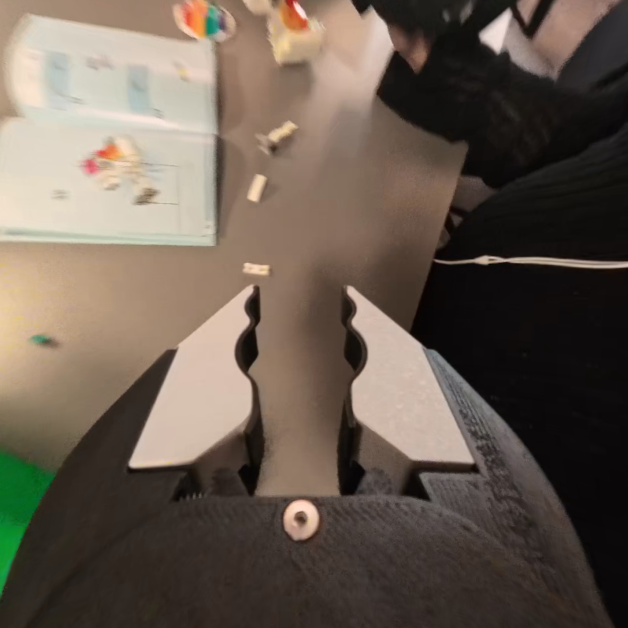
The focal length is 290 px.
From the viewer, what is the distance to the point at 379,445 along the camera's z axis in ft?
0.22

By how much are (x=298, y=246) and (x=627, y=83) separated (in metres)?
0.37

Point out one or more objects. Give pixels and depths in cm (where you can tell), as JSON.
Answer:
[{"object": "small pale plate", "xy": [256, 269], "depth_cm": 26.4}, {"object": "small grey-and-cream assembly", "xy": [277, 136], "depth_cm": 30.7}, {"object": "white cord", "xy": [546, 261]}, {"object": "cream brick", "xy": [257, 189], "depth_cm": 28.4}, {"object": "open instruction booklet", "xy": [101, 131], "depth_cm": 25.9}, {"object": "grey table", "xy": [352, 203], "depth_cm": 31.0}]

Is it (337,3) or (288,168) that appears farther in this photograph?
(337,3)

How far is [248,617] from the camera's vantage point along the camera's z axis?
1.54 inches

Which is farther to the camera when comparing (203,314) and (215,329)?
(203,314)

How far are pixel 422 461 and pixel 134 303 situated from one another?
245 millimetres

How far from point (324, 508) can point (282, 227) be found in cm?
26.3

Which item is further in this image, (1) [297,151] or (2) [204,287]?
(1) [297,151]

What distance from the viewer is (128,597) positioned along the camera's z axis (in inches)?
1.58

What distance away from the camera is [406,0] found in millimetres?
266

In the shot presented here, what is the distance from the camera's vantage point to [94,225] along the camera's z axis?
0.789 feet

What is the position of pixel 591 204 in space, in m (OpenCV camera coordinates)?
(0.192, -0.076, 0.214)

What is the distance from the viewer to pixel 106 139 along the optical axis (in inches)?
10.06

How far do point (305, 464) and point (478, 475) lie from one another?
0.609ft

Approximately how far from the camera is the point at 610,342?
17.5 centimetres

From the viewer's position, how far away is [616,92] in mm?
322

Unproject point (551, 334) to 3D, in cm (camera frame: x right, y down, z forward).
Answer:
(15.6, 1.3, 20.0)
